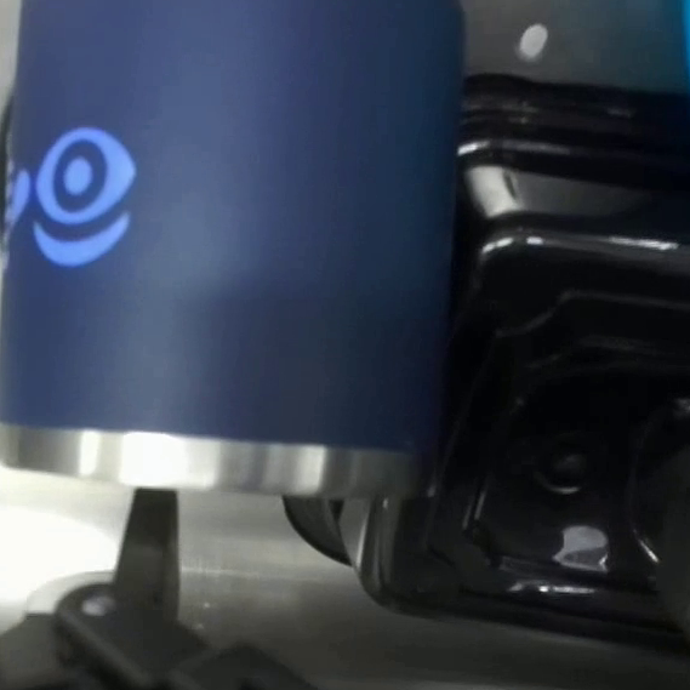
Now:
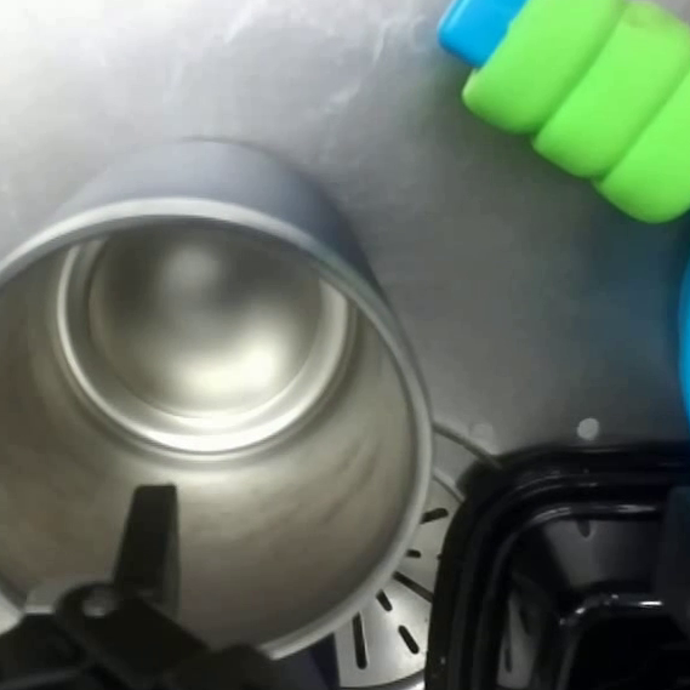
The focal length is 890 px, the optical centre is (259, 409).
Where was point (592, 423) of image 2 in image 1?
[539, 34]
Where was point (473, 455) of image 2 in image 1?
hidden
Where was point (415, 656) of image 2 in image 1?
hidden
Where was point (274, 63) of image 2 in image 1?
out of view
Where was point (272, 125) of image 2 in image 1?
out of view
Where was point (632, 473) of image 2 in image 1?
[577, 108]
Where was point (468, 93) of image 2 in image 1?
out of view
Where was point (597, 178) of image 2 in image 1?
out of view
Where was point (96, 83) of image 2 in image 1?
out of view
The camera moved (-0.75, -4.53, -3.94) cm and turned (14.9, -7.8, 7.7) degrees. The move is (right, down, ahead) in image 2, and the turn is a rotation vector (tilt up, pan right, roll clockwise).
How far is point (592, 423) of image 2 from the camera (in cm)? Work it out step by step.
Same point in image 1: (539, 34)
Lens distortion: small
Corrected for the turn = (539, 34) rotated by (-14.9, 7.8, -7.7) degrees = (614, 233)
Parallax in y = 233 - 423 = -190 px
Pixels from centre = 233 - 409 = -176 px
Depth = (focal length · move down - pixels from centre · move ahead) / parallax = (890 · (-4.53) - (-176) · (-3.94)) / (-190) = (-4031.7 - 693.44) / (-190) = -4725.14 / (-190) = 24.9 cm
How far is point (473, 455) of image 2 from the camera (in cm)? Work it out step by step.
Same point in image 1: hidden, so can't triangulate
Depth by eye ≈ 25.5 cm
